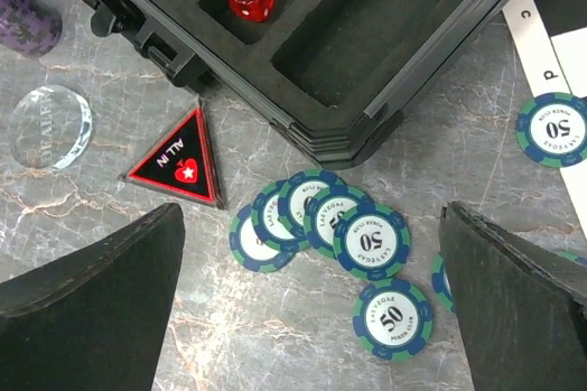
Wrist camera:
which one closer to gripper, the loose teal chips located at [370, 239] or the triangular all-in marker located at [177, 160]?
loose teal chips
